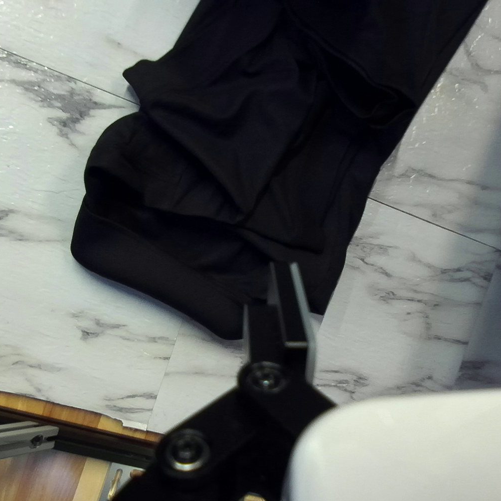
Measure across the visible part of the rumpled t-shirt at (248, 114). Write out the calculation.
Real span ≈ 23.4 cm
Edges: (143, 60), (374, 180)
Span in the image = √((374 - 143)² + (180 - 60)²) = 260 px
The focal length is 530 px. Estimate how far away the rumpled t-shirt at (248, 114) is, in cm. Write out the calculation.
Distance from the camera = focal length · real span / span in the image = 530 · 23.4 / 260 = 47.7 cm
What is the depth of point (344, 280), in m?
0.525
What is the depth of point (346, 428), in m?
0.073
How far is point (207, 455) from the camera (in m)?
0.092
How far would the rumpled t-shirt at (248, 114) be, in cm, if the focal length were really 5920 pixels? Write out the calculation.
Distance from the camera = focal length · real span / span in the image = 5920 · 23.4 / 260 = 532.8 cm
